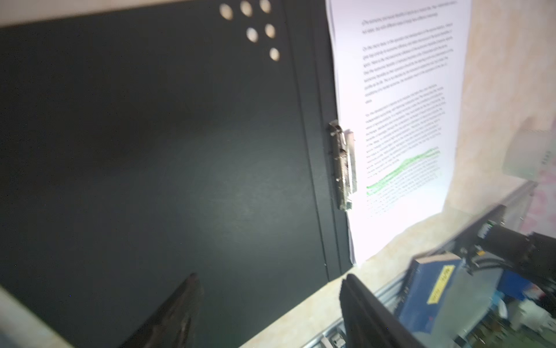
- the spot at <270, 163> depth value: 17.8 cm
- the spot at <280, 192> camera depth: 19.2 cm
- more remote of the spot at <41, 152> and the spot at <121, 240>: The spot at <121, 240>
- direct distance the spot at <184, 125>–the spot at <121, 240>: 9.2 cm
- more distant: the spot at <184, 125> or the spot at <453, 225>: The spot at <453, 225>
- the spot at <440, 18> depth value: 21.5 cm
